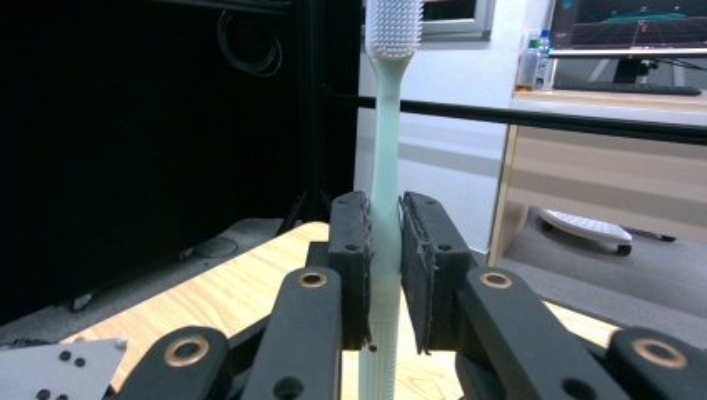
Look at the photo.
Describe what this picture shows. A black two-fingered gripper holds a pale green toothbrush upright over a light wooden surface, with a dark area on the left and a desk with a screen on the right.
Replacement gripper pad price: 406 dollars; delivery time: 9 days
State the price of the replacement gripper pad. 406 dollars
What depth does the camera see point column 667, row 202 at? Roughly 118 cm.
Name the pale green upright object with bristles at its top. A toothbrush
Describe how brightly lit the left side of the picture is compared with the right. The left is much darker
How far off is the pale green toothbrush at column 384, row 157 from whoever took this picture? Roughly 10 cm.
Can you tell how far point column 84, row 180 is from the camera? Roughly 110 cm.
